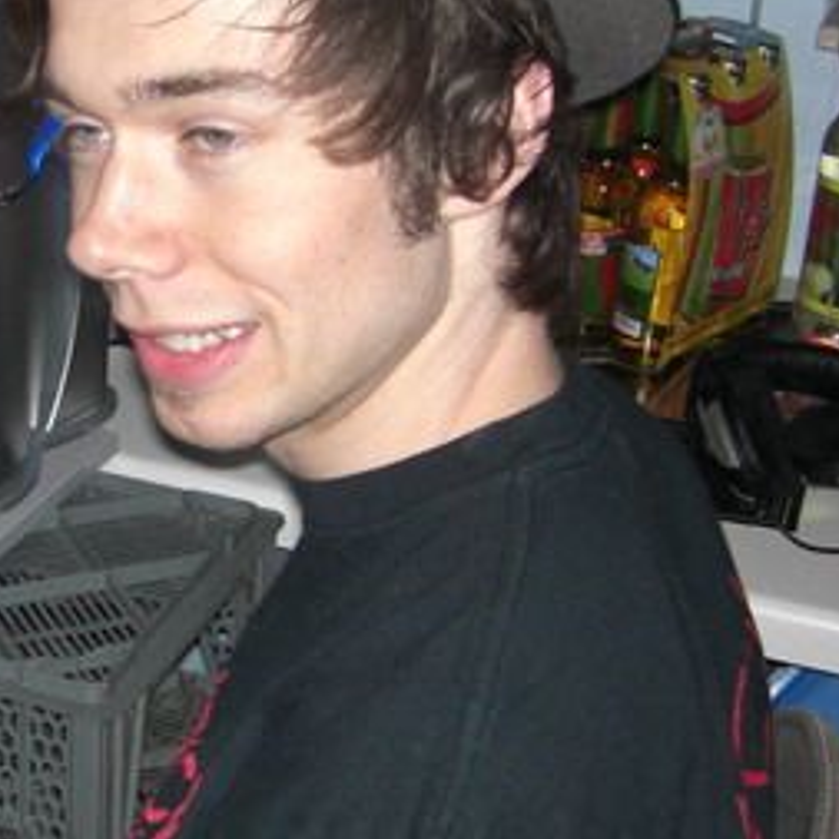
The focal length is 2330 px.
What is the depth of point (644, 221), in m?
1.763
